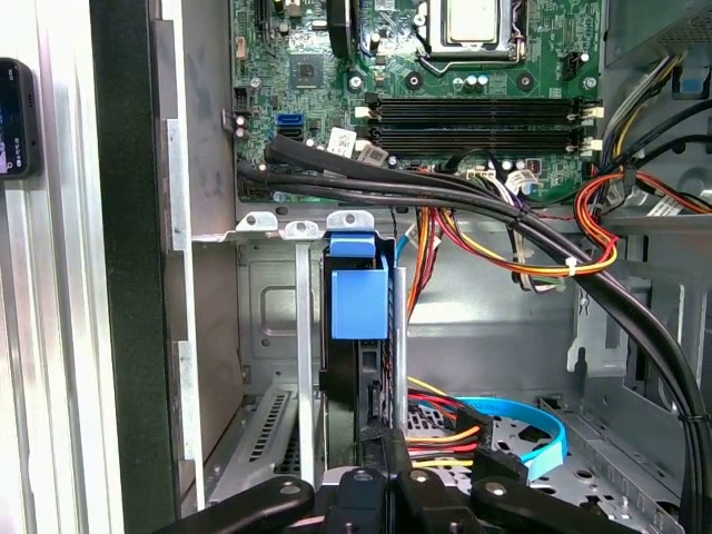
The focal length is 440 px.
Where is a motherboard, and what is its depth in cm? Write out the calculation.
Location: (428, 78)
Edge pixels: (234, 96), (597, 100)
Size in pixels = √((597 - 234)² + (100 - 96)²) = 363 px
Actual size ≈ 23.9 cm
Distance = focal length · actual size / size in pixels = 440 · 23.9 / 363 = 29.0 cm
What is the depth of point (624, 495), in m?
0.217
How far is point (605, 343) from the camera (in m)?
0.270
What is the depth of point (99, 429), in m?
0.331
